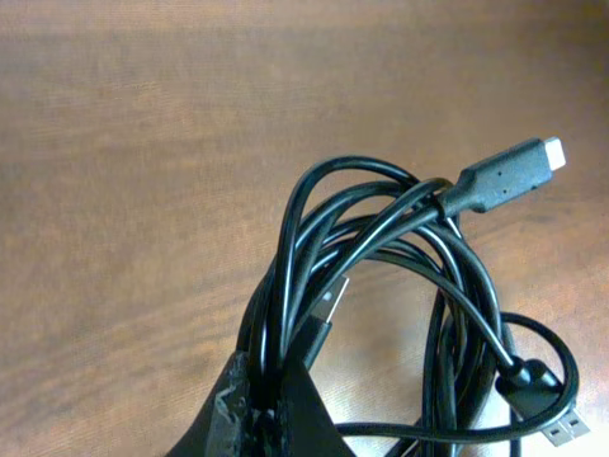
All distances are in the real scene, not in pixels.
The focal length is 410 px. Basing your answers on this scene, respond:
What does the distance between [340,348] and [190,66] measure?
0.271m

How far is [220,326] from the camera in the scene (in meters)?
0.299

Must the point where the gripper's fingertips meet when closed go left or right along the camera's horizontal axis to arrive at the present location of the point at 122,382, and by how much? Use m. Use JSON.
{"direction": "left", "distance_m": 0.112}

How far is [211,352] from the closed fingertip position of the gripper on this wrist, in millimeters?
213

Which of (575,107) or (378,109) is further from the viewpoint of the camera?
(575,107)

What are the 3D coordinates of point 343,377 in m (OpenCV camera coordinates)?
(0.030, 0.119, 0.331)

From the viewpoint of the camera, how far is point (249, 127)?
36.1cm

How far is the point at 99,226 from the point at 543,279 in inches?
17.75

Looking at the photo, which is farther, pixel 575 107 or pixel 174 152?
pixel 575 107

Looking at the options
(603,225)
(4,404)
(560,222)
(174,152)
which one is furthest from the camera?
(603,225)

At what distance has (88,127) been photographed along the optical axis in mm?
299

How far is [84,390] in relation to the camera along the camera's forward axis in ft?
0.822

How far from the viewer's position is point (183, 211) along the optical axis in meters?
0.313

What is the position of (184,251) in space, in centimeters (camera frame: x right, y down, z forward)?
(-9.0, 1.8, 30.4)

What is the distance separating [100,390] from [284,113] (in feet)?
0.886

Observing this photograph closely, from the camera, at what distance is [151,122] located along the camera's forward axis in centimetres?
32.3

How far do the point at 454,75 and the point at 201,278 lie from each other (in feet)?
1.301

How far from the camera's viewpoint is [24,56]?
294mm

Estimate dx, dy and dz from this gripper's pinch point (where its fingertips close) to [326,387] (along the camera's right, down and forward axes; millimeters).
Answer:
(25, 90, 228)

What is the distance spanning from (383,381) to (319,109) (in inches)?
9.96

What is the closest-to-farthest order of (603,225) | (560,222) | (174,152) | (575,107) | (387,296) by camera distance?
(174,152) → (387,296) → (560,222) → (603,225) → (575,107)

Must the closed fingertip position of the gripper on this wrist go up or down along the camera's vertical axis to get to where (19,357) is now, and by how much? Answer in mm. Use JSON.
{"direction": "down", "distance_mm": 46}

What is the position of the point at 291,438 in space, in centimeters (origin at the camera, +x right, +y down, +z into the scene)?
(-0.2, 3.1, 6.0)

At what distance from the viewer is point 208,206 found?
32.3cm

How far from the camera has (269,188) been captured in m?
0.351

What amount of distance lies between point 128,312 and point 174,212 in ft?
0.266

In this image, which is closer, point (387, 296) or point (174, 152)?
point (174, 152)
